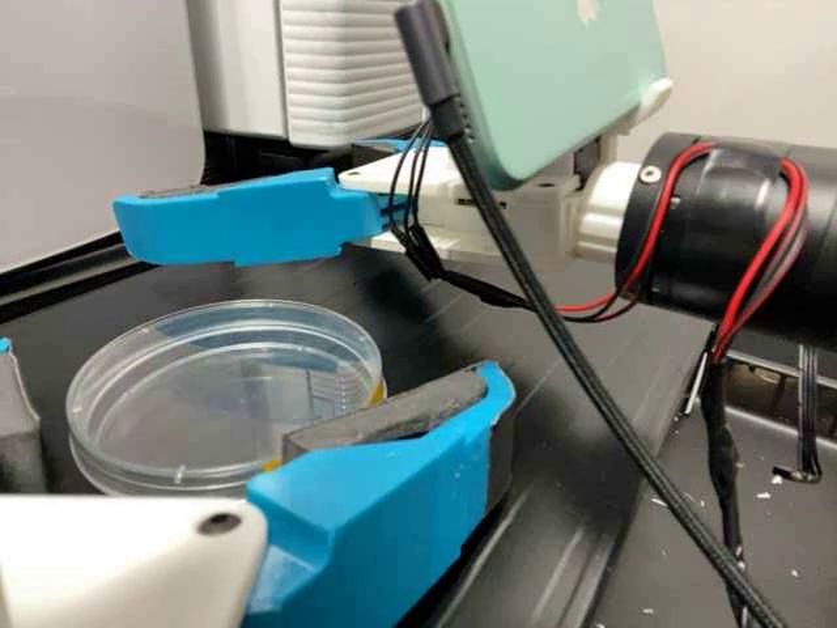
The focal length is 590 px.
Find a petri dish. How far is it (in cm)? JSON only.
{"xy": [222, 394], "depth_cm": 18.8}
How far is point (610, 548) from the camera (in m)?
0.149
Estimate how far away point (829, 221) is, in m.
0.142
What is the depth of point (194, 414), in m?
0.178
